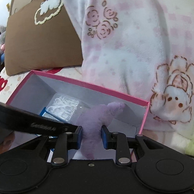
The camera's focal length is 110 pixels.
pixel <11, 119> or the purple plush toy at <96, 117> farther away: The purple plush toy at <96, 117>.
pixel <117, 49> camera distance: 18.4 cm.
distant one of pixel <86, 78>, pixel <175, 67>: Pixel <86, 78>.
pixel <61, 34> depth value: 26.4 cm.
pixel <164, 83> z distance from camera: 15.1 cm.
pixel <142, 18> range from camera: 12.9 cm.
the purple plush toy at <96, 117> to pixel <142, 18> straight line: 16.5 cm.
